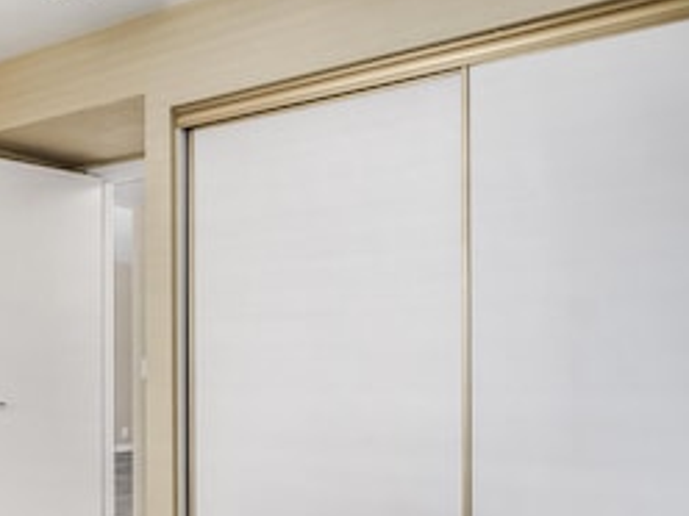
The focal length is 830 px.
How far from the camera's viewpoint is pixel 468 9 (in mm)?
2708

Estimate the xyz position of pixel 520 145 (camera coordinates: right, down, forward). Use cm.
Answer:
(49, -31, 264)

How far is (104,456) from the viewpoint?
13.6ft

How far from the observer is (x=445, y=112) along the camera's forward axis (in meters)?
2.78

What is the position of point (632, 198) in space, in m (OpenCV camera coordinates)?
(0.74, -0.15, 2.48)

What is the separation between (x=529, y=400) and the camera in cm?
255

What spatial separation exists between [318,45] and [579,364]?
1.32m

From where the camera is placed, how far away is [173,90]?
3.18 meters

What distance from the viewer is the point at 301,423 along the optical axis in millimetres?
2911

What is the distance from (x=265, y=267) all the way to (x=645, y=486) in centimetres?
139

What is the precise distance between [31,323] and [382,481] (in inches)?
79.6

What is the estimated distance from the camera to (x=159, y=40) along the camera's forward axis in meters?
3.23

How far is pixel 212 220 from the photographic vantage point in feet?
10.4

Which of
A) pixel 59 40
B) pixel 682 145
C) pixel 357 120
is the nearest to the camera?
pixel 682 145

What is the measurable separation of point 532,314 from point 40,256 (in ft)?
8.00

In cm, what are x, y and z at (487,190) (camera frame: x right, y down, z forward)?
(40, -19, 267)

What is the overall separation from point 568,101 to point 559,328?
0.65 metres

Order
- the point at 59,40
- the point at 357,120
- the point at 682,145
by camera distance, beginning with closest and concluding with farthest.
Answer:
1. the point at 682,145
2. the point at 357,120
3. the point at 59,40

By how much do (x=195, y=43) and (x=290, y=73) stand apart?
44cm

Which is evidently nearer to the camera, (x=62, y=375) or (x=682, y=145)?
(x=682, y=145)

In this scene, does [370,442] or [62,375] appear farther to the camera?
[62,375]

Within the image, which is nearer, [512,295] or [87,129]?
[512,295]

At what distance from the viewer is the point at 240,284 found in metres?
3.08
